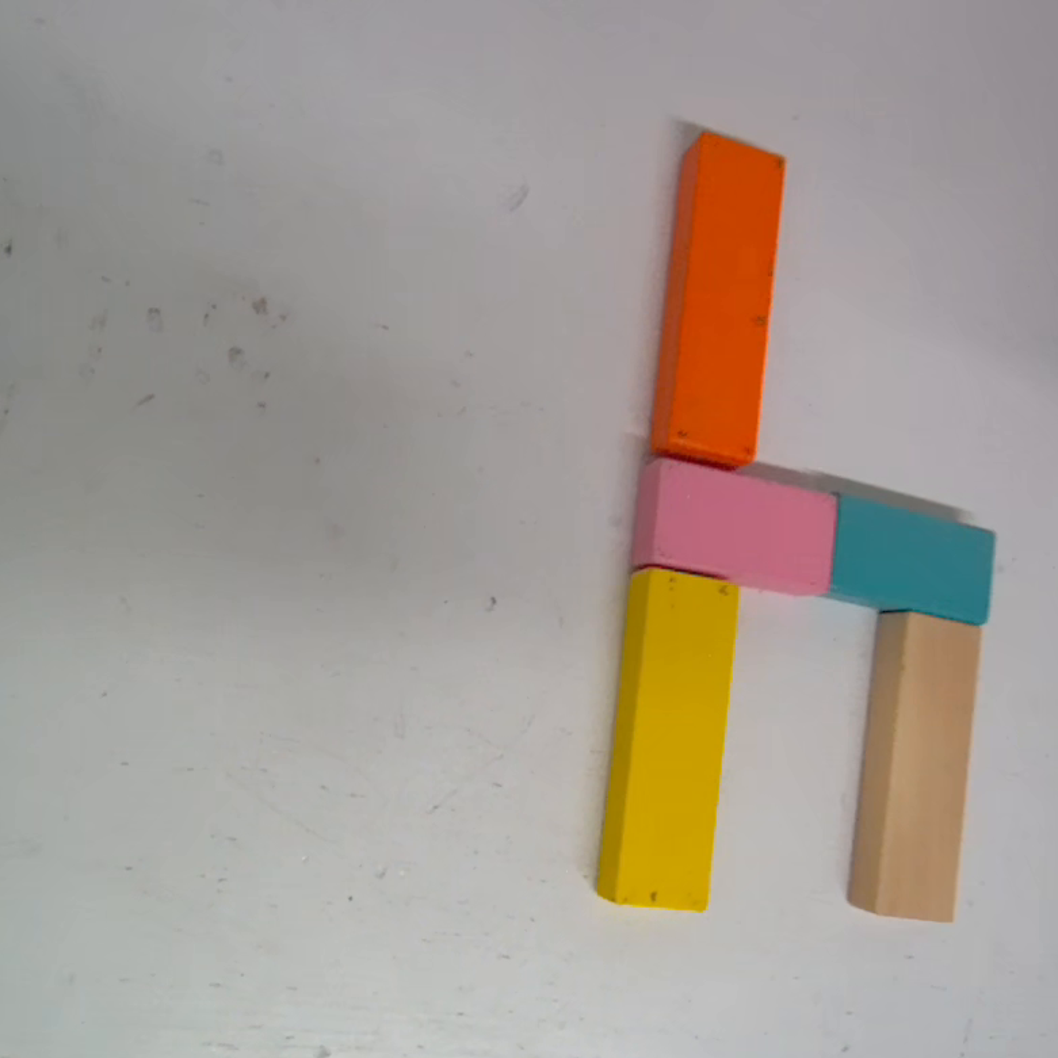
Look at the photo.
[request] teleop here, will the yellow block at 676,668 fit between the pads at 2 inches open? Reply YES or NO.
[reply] YES
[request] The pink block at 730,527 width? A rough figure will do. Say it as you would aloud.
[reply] one inch
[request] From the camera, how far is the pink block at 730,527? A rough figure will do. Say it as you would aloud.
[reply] ten inches
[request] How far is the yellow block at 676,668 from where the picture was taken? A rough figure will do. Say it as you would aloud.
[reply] ten inches
